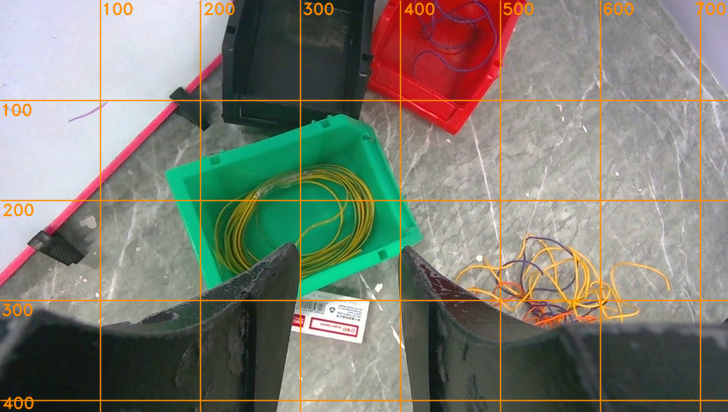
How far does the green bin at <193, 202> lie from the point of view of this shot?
26.4 centimetres
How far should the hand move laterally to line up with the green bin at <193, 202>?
11.6 centimetres left
